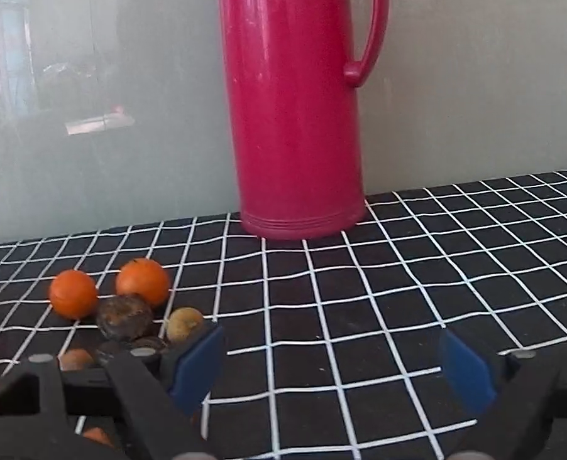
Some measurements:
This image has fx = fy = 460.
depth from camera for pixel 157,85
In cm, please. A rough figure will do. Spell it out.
fifty-one centimetres
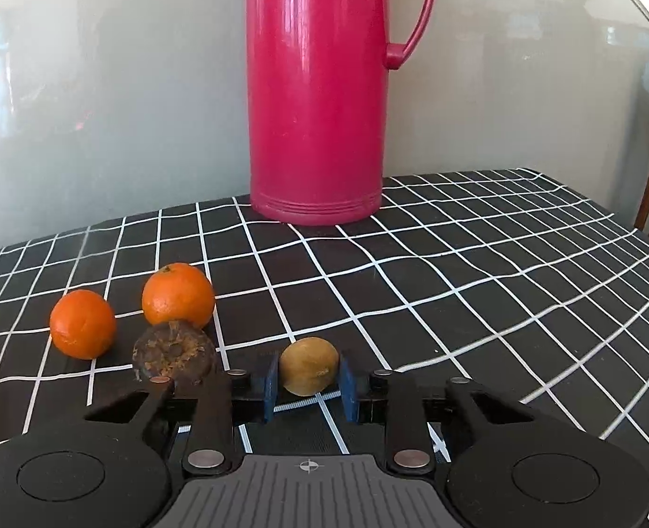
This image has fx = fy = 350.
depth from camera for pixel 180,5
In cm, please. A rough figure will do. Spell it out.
twenty-six centimetres
